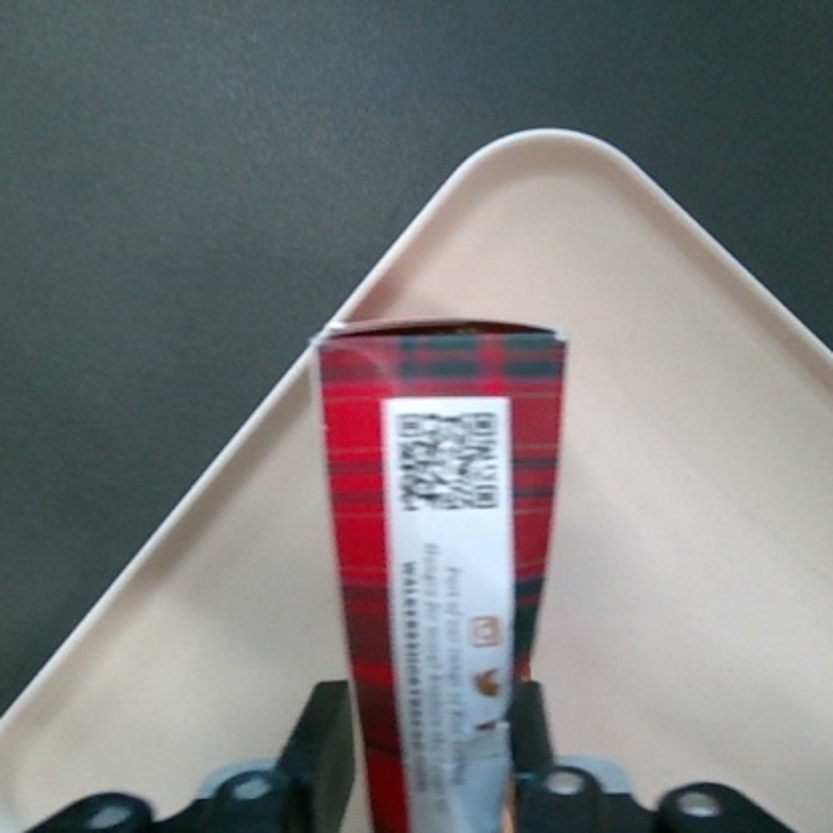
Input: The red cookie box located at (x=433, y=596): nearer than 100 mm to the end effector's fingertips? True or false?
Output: True
